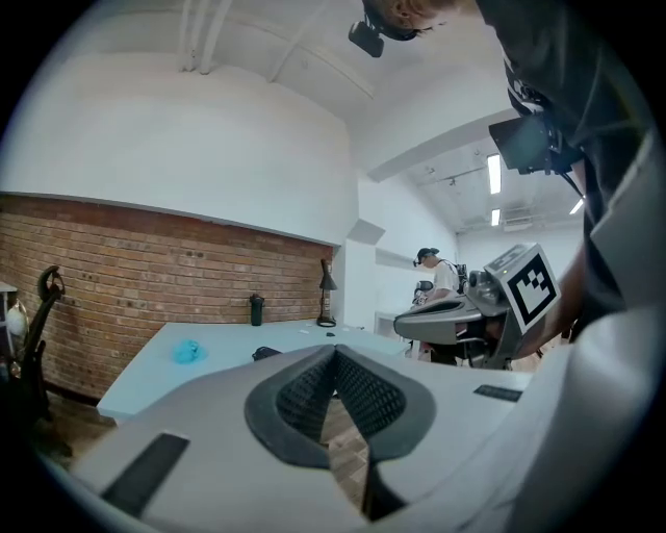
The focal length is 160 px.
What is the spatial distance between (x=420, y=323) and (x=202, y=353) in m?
0.726

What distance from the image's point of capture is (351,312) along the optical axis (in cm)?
133.0

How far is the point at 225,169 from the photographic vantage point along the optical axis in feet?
2.665

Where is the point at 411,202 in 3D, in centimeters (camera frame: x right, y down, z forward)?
(144.9, -116.1, 261.3)

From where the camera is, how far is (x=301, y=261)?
129.5cm

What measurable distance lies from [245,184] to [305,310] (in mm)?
1059

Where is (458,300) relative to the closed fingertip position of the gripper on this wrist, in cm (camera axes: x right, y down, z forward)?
(15.5, -0.8, 6.0)

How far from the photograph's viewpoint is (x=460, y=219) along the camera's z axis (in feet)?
13.783

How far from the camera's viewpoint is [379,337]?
895mm

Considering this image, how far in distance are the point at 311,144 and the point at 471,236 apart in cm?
650.6

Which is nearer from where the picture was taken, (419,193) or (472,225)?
(419,193)

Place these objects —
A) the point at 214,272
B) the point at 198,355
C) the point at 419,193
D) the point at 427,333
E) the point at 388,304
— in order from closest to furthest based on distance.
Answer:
the point at 427,333 → the point at 198,355 → the point at 214,272 → the point at 388,304 → the point at 419,193

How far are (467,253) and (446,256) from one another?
2031 mm

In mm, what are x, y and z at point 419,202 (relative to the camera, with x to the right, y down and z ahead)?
(1801, -1305, 2893)

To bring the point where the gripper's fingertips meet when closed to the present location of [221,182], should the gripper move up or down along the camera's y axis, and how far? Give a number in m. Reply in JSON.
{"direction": "up", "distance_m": 0.575}

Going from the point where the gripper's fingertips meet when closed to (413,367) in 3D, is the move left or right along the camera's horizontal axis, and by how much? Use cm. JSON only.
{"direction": "right", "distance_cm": 3.6}

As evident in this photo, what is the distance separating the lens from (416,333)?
156 millimetres

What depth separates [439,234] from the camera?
11.845 feet

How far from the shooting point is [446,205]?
11.562 feet

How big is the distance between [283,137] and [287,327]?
1.505 metres

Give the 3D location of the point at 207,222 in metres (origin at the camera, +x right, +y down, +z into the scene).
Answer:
(-0.830, -0.286, 0.862)

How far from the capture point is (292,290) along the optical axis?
1.231 metres

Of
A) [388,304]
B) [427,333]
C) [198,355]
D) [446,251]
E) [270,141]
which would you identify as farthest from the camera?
[446,251]

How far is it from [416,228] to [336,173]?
1.930 metres

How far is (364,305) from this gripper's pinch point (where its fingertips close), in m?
1.394

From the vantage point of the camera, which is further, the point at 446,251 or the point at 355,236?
the point at 446,251

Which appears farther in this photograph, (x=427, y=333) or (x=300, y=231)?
(x=300, y=231)
